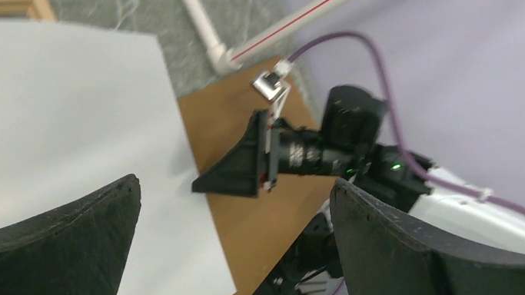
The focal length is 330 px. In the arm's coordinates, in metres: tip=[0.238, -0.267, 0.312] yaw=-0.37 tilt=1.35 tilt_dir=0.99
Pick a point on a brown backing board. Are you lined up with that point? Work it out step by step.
Brown backing board: at (261, 223)
Where the gripper would land, going straight down: (49, 232)
Offset right in the picture ~ 0.304 m
Offset up in the picture ~ 0.041 m
Picture right, in the arm's axes = (cos(yaw), sin(yaw)) = (cos(-0.37), sin(-0.37)) = (0.932, -0.362)
Picture up, in the arm's axes = (-sin(yaw), cos(yaw)) = (0.362, 0.932)
Move = offset right * picture right + offset up * picture up = 0.304 * (0.932, -0.362) + 0.041 * (0.362, 0.932) = (0.298, -0.072) m
New position = tip + move = (0.238, -0.267) + (0.298, -0.072) = (0.536, -0.339) m
Length of the move = sqrt(0.298**2 + (-0.072)**2) = 0.307 m
Lined up (within 0.02 m)? 0.307 >= 0.02, so no
